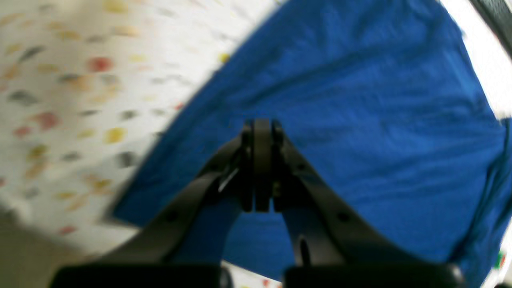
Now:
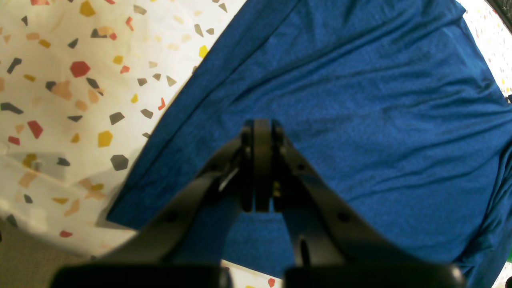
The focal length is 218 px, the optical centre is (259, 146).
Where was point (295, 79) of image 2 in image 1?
[303, 88]
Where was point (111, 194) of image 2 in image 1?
[117, 191]
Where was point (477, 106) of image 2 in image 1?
[469, 125]
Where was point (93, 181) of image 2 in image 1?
[99, 177]
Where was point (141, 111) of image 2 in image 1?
[153, 110]
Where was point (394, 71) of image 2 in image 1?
[396, 86]
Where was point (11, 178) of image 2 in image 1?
[17, 169]
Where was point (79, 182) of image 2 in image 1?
[84, 178]
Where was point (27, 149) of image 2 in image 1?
[35, 140]
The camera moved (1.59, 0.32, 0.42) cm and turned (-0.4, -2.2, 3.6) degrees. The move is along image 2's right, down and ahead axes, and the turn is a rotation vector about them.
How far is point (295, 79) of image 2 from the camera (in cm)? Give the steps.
In image 1: (303, 88)
Lens distortion: small
Without the rotation = (303, 88) rotated by (0.4, 2.2, -3.6) degrees = (308, 83)
Shift in x = 308 - 295 = 13 px
Pixels from centre = 308 - 259 = 49 px
Depth = (focal length * move right - pixels from centre * move ahead) / shift = (218 * 1.59 - 49 * 0.42) / 13 = (346.62 - 20.58) / 13 = 326.04 / 13 = 25.1 cm
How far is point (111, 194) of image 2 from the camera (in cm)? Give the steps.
In image 1: (117, 191)
Lens distortion: small
Without the rotation = (117, 191) rotated by (0.4, 2.2, -3.6) degrees = (132, 197)
Shift in x = 132 - 111 = 21 px
Pixels from centre = 132 - 259 = -127 px
Depth = (focal length * move right - pixels from centre * move ahead) / shift = (218 * 1.59 - (-127) * 0.42) / 21 = (346.62 - (-53.34)) / 21 = 399.96 / 21 = 19.0 cm
